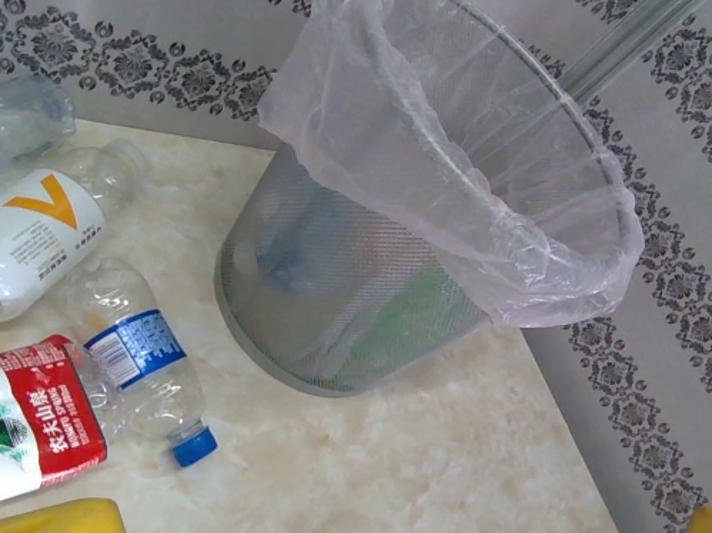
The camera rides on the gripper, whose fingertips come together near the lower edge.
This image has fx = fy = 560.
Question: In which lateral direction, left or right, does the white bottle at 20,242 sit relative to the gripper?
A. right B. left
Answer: B

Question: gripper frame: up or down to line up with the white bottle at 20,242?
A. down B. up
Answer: A

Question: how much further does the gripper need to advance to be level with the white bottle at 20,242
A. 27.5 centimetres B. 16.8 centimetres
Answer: A

